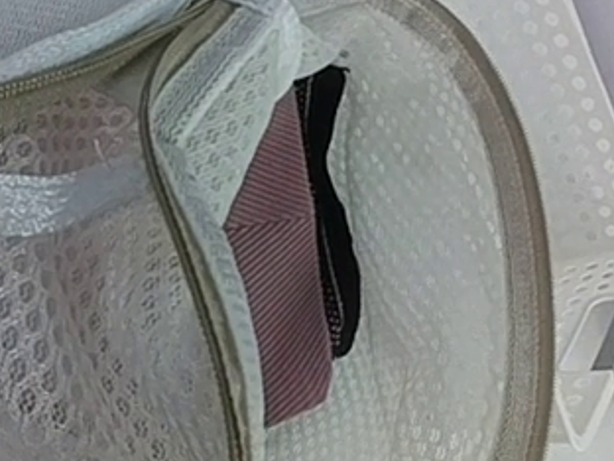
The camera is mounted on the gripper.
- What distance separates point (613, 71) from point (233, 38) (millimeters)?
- Approx. 680 millimeters.
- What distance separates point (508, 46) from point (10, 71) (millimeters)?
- Approx. 374 millimeters.
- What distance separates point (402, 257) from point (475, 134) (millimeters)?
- Approx. 41 millimeters.
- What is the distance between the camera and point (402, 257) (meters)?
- Approx. 0.20 meters.
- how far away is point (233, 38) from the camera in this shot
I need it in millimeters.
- Approx. 127 millimeters.
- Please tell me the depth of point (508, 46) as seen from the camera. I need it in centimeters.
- Approx. 42 centimeters.
